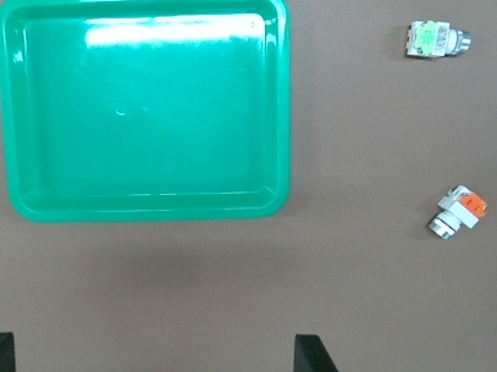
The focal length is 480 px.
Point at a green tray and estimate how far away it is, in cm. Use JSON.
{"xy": [145, 99], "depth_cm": 56.7}
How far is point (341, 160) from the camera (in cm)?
57.2
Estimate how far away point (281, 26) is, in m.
0.522
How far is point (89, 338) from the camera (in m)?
0.618
